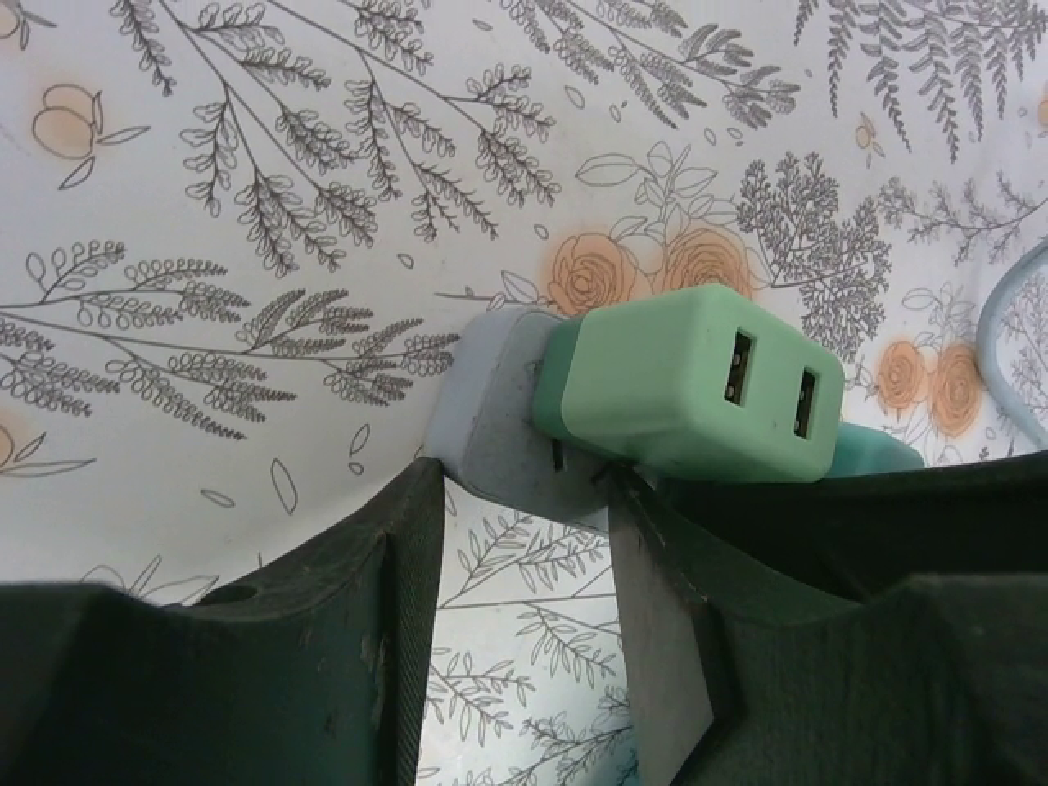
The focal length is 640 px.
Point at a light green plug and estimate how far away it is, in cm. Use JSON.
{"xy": [693, 385], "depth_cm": 9.8}
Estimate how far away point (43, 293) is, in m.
0.120
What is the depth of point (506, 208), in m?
0.163
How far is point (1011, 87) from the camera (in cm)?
26.2
